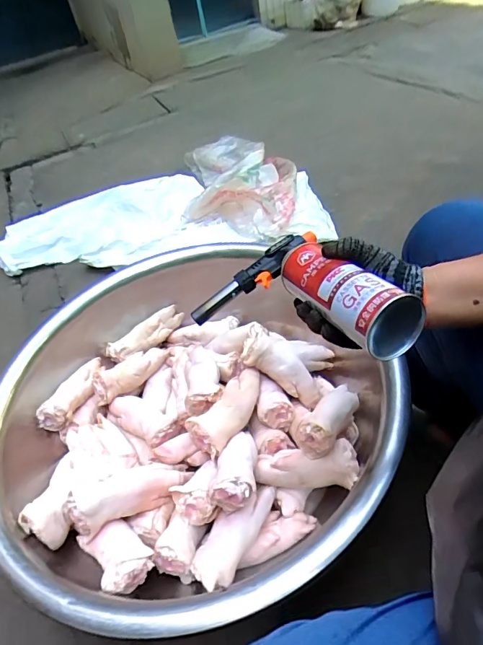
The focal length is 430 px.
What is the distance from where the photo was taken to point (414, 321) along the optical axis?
38.7cm

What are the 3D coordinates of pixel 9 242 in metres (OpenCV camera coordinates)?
(-0.814, -0.281, 1.490)

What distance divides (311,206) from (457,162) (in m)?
0.576

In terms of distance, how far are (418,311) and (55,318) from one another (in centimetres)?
73.3

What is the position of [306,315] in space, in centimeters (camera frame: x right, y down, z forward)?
(6.9, -0.7, 45.1)

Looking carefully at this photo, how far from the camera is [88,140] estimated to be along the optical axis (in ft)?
8.386

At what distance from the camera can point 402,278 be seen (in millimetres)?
431

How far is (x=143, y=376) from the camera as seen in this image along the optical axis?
2.956 feet

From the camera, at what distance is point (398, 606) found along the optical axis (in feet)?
1.105

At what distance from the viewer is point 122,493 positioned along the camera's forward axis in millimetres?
621

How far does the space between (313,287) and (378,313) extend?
90 millimetres

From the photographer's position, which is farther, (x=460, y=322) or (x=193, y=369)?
(x=193, y=369)

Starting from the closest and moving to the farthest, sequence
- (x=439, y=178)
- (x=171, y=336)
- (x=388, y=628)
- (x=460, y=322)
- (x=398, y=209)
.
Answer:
(x=388, y=628)
(x=460, y=322)
(x=171, y=336)
(x=398, y=209)
(x=439, y=178)

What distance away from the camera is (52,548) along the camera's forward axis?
0.627 metres

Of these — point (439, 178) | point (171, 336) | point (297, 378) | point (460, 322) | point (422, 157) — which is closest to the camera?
point (460, 322)

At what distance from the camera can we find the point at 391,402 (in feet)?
1.964

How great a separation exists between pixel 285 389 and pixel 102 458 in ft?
1.119

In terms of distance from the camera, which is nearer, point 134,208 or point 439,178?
point 439,178

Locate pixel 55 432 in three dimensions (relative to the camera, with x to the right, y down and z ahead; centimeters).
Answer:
(-37.1, 21.9, 84.8)

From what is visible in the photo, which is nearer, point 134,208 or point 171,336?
point 171,336

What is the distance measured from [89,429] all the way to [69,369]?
0.670ft

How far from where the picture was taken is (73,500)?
0.602 meters

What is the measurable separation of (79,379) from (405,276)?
2.249ft
